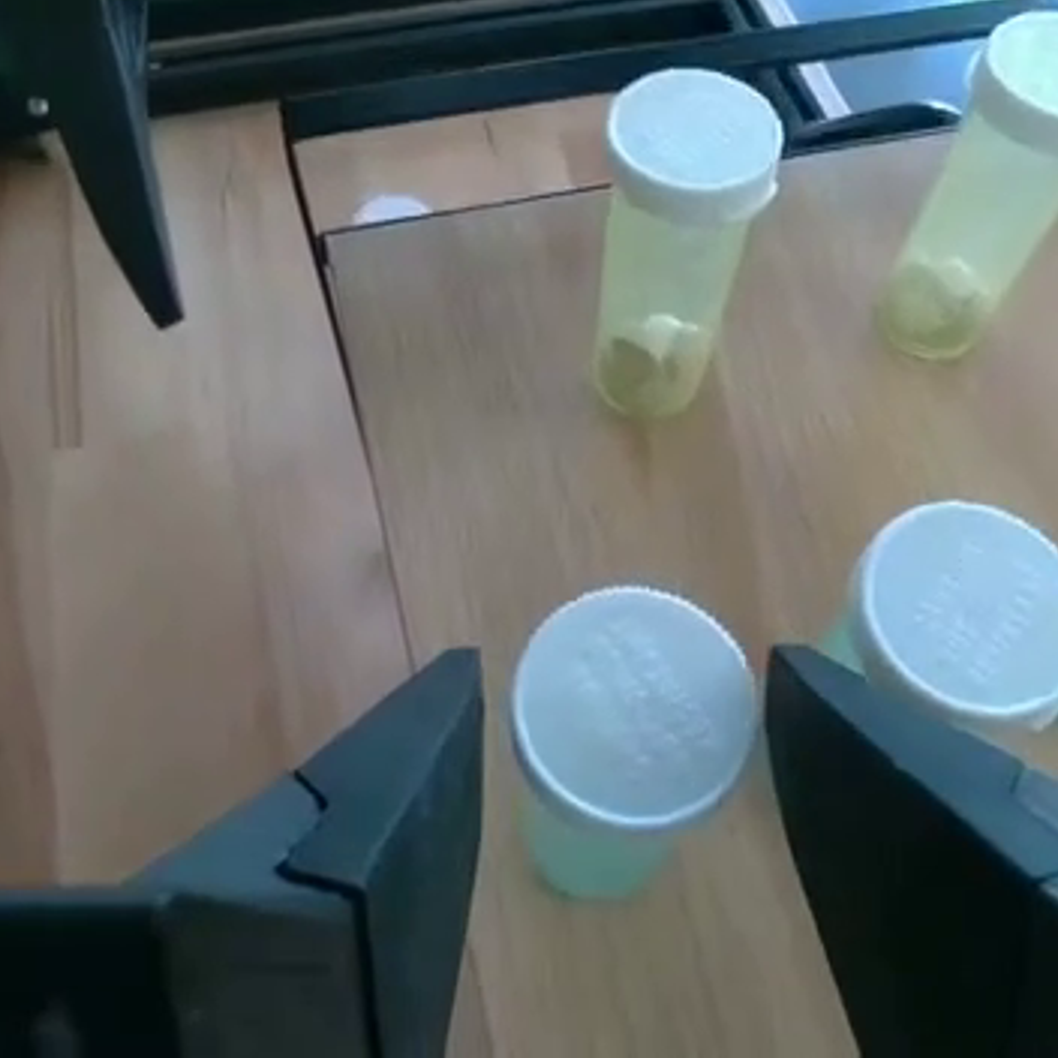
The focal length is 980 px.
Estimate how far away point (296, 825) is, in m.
0.07
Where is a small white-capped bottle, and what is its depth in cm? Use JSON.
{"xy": [692, 124], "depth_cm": 14.7}
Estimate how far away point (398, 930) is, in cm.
6.7
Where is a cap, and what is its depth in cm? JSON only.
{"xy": [972, 626], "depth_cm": 10.7}
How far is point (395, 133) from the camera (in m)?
0.44
